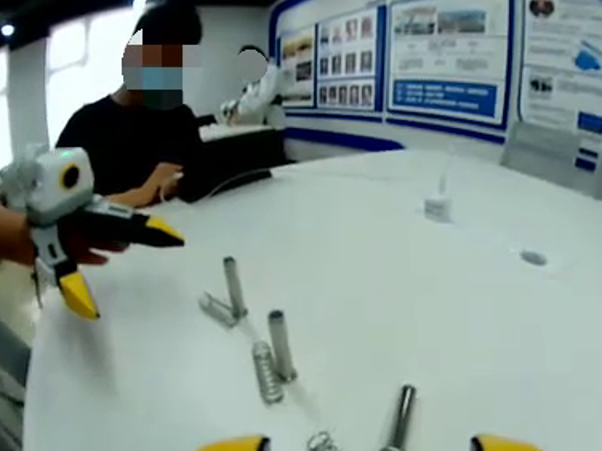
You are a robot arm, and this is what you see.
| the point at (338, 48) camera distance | 330.7cm |
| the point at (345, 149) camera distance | 362.0cm |
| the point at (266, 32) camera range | 446.9cm |
